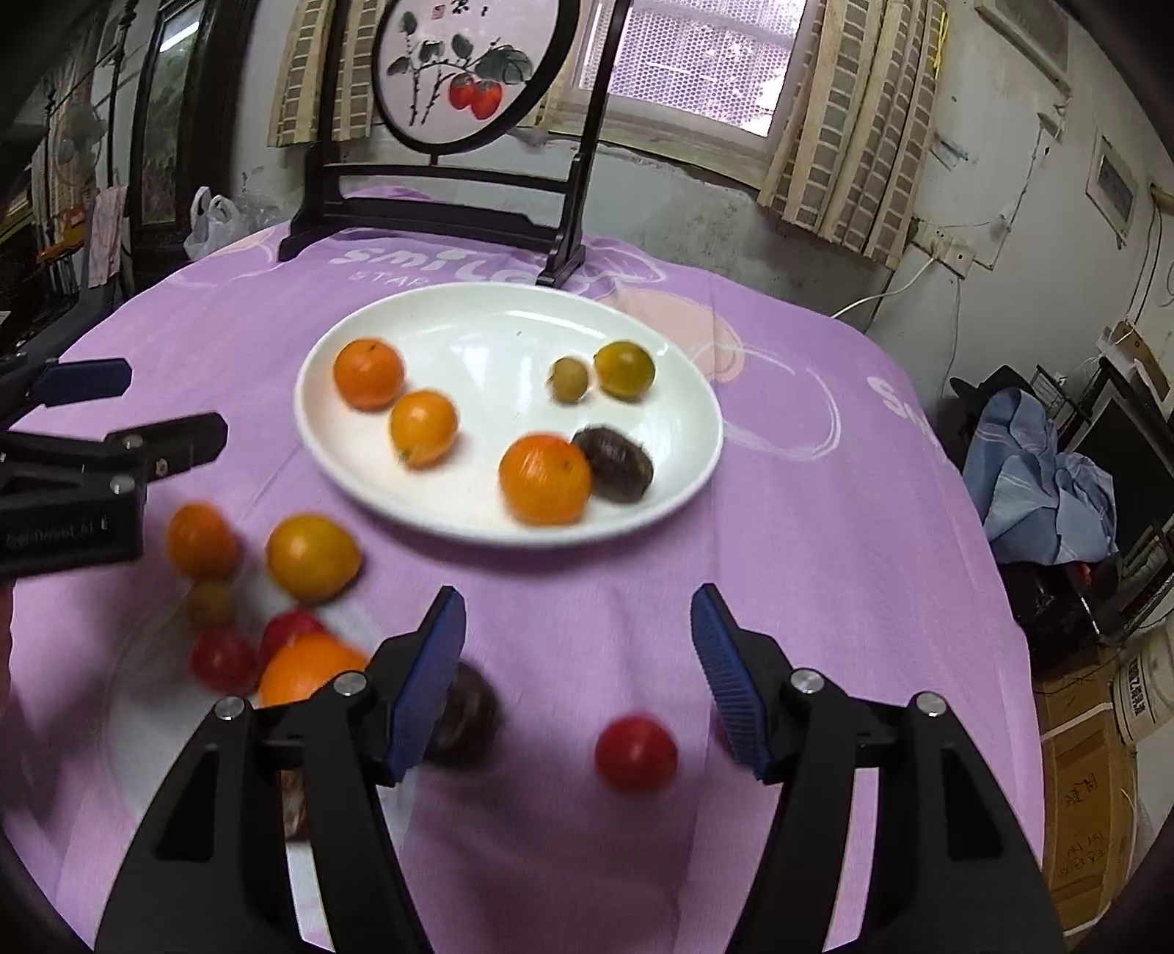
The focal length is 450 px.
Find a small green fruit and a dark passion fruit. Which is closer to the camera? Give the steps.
Small green fruit: at (569, 378), depth: about 28.2 cm
Dark passion fruit: at (613, 464), depth: about 21.8 cm
Depths: 21.8 < 28.2
Answer: dark passion fruit
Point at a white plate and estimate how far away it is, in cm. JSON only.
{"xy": [682, 396], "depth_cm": 29.6}
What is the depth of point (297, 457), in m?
0.215
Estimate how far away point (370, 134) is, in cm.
85.1
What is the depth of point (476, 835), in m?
0.118
